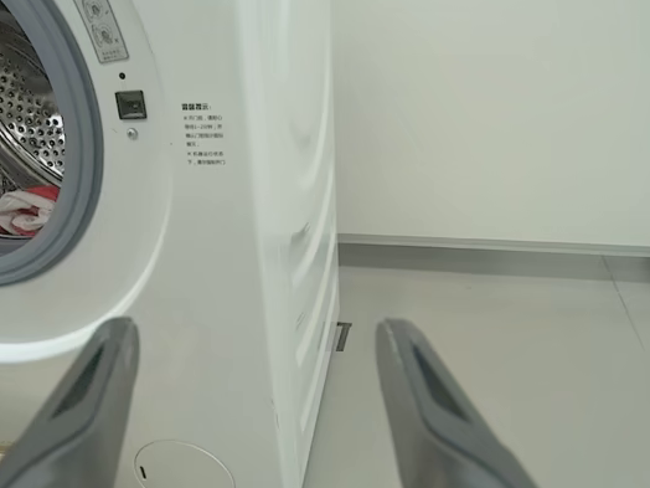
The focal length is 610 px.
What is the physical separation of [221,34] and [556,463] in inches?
23.80

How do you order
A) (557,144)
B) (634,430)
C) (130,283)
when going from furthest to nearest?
(557,144) → (634,430) → (130,283)

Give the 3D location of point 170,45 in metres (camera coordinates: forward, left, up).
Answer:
(0.408, 0.103, 0.130)

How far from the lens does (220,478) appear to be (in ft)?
1.894

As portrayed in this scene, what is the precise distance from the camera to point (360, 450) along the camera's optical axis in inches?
29.21

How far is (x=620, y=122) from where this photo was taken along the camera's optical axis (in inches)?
38.03

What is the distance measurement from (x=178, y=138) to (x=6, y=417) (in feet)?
1.208

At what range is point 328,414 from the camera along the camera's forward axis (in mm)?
804

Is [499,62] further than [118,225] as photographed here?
Yes

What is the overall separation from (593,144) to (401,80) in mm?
298

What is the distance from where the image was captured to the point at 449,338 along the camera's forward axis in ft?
3.156

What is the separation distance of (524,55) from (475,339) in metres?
0.410

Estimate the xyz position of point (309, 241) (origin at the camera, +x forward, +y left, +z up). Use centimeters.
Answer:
(65.8, 1.9, 0.3)

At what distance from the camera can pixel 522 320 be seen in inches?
39.65

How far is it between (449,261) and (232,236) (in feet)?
2.625

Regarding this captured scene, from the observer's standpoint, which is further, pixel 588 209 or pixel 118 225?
pixel 588 209

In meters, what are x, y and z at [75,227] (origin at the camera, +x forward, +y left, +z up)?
(0.494, 0.211, 0.016)

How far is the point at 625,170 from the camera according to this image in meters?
0.997

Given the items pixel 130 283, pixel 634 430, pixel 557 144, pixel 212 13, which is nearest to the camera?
pixel 212 13

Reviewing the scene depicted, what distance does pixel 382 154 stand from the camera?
3.369 ft

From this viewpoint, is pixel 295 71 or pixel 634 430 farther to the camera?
pixel 634 430

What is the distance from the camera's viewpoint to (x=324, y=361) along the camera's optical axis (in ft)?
2.634

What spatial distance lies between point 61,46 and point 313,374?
445 millimetres
